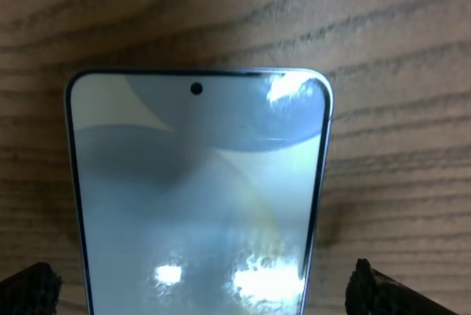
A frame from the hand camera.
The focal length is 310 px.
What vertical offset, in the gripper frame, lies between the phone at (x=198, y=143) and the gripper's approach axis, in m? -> 0.039 up
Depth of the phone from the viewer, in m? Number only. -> 0.094
